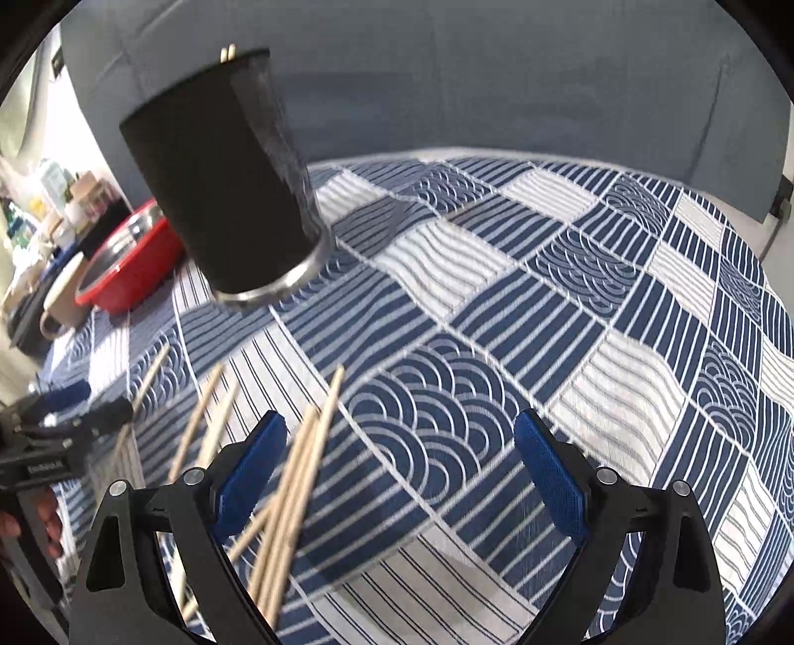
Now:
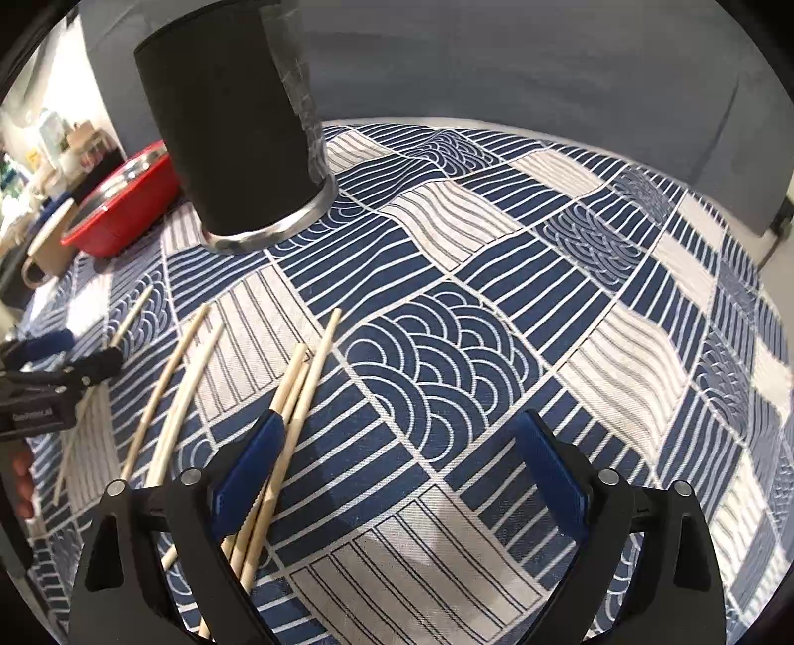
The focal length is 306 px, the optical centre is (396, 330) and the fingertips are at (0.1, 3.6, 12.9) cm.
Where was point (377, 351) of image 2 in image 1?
[378, 405]
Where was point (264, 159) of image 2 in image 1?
[258, 224]
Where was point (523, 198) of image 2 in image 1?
[514, 230]
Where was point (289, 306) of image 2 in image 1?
[296, 364]
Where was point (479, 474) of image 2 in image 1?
[474, 513]
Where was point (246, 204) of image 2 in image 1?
[247, 265]
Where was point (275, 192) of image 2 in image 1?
[271, 252]
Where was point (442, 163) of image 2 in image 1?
[433, 202]
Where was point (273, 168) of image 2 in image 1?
[268, 232]
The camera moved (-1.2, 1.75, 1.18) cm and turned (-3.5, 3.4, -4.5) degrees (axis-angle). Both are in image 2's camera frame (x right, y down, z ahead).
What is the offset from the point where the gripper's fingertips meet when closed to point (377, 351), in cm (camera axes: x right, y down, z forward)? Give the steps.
Same point in image 1: (378, 405)
Lens distortion: small
Without the rotation = (378, 405) rotated by (3.5, -3.4, 4.5) degrees = (355, 384)
Shift in y = 384 - 351 = 33 px
Pixels from centre = 384 - 330 = 54 px
Depth = (focal length * move down - pixels from centre * move ahead) / shift = (306 * 1.75 - 54 * 1.18) / 33 = (535.5 - 63.72) / 33 = 471.78 / 33 = 14.3 cm
Right of the camera = (x - centre x) * depth / focal length = (377 - 396) * 14.3 / 306 = -0.9 cm
Down from the camera = (y - centre y) * depth / focal length = (351 - 330) * 14.3 / 306 = 1.0 cm
Offset = (right, down, depth) - fingertips = (-0.9, 1.0, 14.3) - (0.1, 3.6, 12.9) = (-1.0, -2.6, 1.4) cm
Between the fingers? no
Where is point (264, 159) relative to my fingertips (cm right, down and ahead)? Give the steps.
Same point in image 1: (258, 224)
Lens distortion: too large to triangulate
Depth: about 14.5 cm
Right of the camera: about -7.6 cm
Down from the camera: about -9.9 cm
Offset = (right, down, depth) - fingertips = (-7.6, -9.9, 14.5) - (0.1, 3.6, 12.9) = (-7.7, -13.5, 1.6) cm
Between the fingers? no
